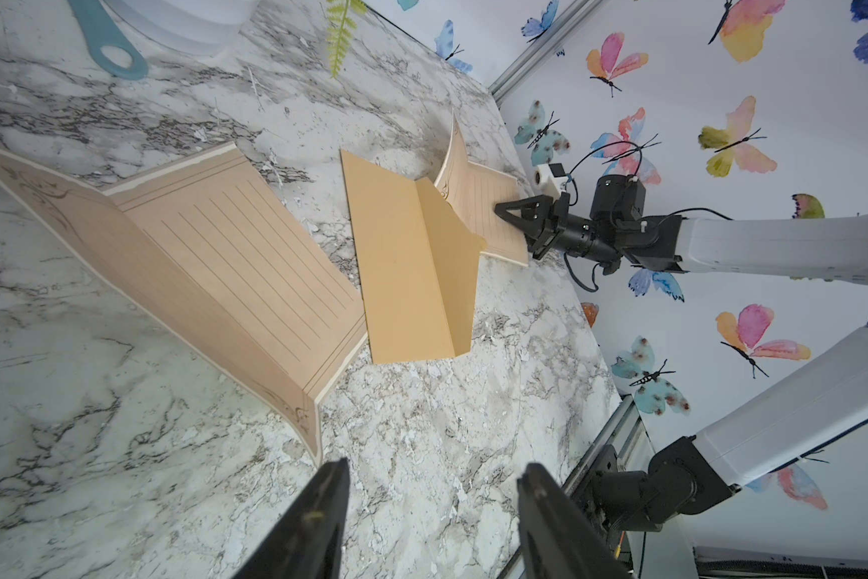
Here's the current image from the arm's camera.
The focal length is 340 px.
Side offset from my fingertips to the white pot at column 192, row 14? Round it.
17 centimeters to the left

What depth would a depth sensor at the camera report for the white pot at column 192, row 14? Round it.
25 centimeters

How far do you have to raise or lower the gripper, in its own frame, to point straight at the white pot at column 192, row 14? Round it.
14 centimeters up

